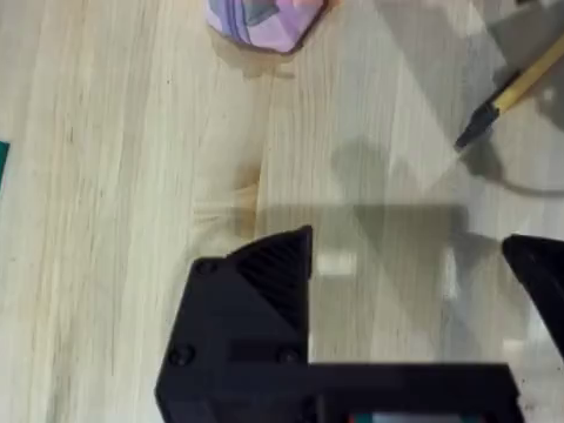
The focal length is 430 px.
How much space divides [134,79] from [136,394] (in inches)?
9.06

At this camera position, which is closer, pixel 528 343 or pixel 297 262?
pixel 297 262

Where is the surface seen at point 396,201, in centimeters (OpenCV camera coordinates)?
(8.1, -0.7, 29.8)

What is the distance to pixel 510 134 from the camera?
0.953ft

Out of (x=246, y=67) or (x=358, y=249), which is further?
(x=246, y=67)

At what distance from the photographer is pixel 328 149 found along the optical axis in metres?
0.307

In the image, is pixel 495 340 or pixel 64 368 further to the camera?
pixel 64 368

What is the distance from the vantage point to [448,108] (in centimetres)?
29.8

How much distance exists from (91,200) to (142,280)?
0.234 feet

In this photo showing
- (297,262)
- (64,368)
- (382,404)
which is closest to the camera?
(382,404)

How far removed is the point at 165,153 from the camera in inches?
12.73

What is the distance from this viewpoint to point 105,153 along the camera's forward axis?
0.330 m

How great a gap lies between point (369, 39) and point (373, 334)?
211mm

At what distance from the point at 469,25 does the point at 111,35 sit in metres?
0.266

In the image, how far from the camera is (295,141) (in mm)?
311

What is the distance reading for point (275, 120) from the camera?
314mm

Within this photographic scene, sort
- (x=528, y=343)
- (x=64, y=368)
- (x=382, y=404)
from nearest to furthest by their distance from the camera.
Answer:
1. (x=382, y=404)
2. (x=528, y=343)
3. (x=64, y=368)

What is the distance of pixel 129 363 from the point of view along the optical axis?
0.314 meters

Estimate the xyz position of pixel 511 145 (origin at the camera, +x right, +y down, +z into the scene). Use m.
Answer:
(0.161, -0.046, 0.290)

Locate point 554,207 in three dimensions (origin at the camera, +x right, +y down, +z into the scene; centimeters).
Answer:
(18.7, -0.3, 28.2)

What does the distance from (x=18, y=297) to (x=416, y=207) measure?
29.8cm

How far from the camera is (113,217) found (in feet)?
1.065

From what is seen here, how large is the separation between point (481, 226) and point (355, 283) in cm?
9.6
